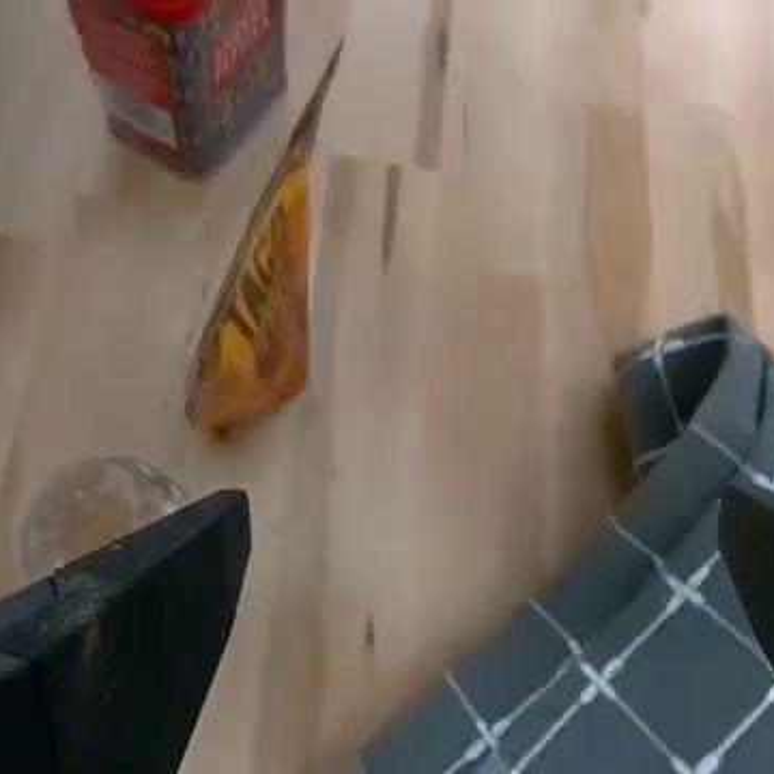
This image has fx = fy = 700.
Is it a move to the right to line the TCP up with the orange taco pouch near <261, 304>? Format: JSON
Answer:
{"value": false}
How far do you have to raise or lower the gripper, in its own frame, to point straight at the orange taco pouch near <261, 304> in cm? Format: JSON Count down as positive.
Answer:
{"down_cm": -1.7}
How far in front of the end effector tip, along its axis, is the orange taco pouch near <261, 304> in cm? Format: JSON
Answer:
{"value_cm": 7.4}
